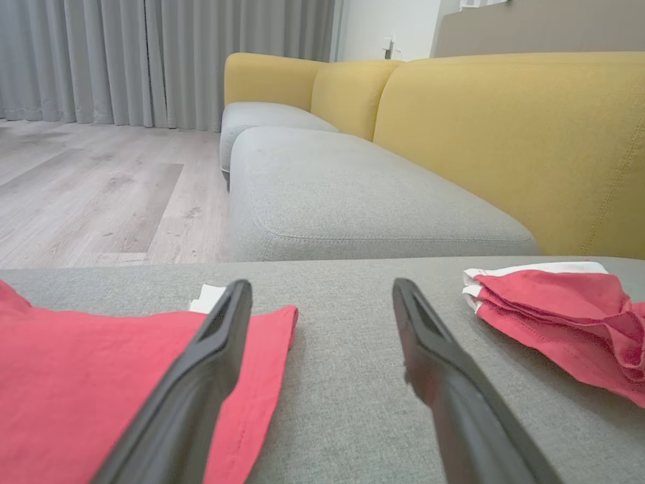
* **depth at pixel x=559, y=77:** 2.4 feet
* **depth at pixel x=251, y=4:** 10.2 feet
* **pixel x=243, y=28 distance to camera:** 10.3 feet
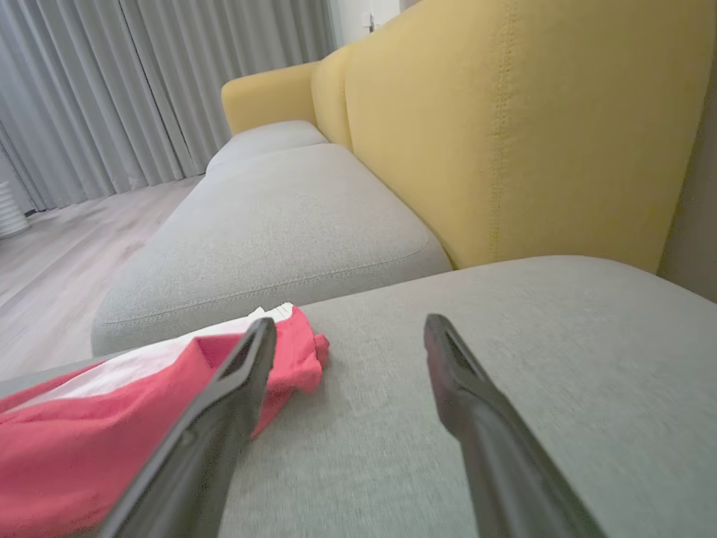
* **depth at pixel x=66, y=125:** 9.9 feet
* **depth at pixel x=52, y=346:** 3.7 feet
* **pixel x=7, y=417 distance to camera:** 0.7 feet
